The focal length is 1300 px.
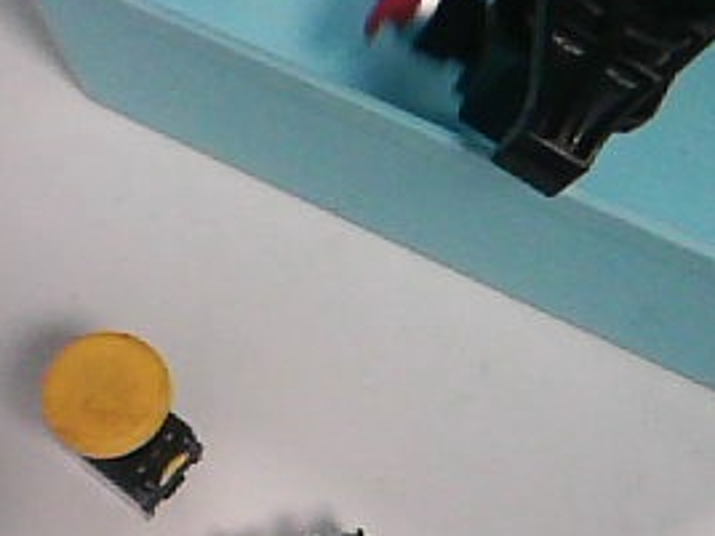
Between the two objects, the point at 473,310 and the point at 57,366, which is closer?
the point at 57,366

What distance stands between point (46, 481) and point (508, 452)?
159 mm

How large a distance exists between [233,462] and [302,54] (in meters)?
0.16

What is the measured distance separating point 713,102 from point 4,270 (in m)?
0.27

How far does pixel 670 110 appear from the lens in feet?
1.62

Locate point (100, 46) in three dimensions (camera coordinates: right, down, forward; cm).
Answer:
(-8.9, -7.6, 44.8)

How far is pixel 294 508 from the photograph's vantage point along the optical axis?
1.446 ft

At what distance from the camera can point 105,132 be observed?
49.8cm

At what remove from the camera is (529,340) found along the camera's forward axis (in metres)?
0.46

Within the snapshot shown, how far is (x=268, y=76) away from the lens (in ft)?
1.30

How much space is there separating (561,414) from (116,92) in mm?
198

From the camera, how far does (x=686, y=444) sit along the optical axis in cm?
44.8

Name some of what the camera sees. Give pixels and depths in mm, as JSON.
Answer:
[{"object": "box", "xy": [449, 230], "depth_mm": 438}]

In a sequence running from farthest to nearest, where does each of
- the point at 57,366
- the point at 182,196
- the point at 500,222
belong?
the point at 182,196
the point at 500,222
the point at 57,366

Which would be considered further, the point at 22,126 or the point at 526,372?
the point at 22,126

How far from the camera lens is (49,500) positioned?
442mm

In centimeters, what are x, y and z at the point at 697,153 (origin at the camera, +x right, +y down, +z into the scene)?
(12.1, -4.1, 48.7)

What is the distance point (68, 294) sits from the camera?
47.2 cm
